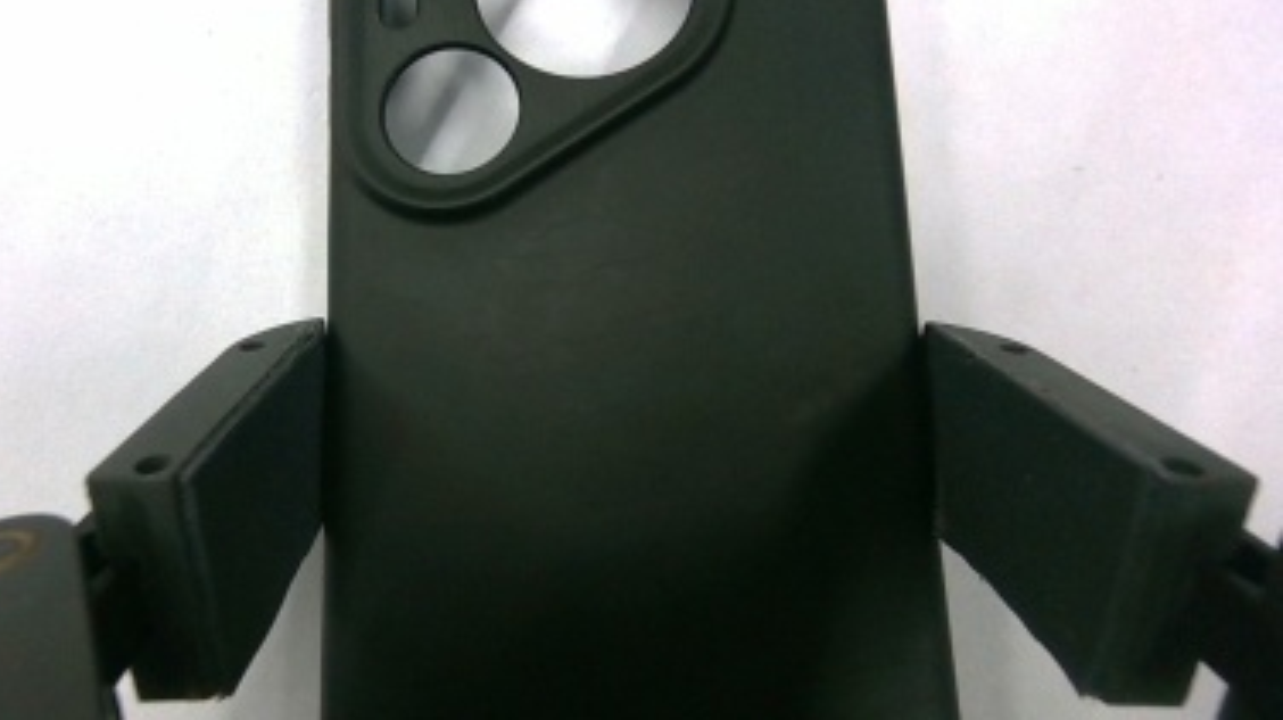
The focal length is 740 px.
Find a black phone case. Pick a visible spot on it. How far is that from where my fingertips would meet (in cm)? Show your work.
Where the fingertips would meet: pixel (622, 360), depth ≈ 11.4 cm
Black phone case: pixel (626, 458), depth ≈ 8.4 cm
Ahead = object depth − fingertip depth = 8.4 − 11.4 = -3.0 cm
Right of the fingertips ≈ -0.2 cm
Down from the fingertips ≈ 0.9 cm
Distance = √(ahead² + right² + down²) = √((-3.0)² + (-0.2)² + 0.9²) = 3.1 cm
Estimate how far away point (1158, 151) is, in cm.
10.8
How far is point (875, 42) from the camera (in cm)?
8.9
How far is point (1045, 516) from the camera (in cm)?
6.9
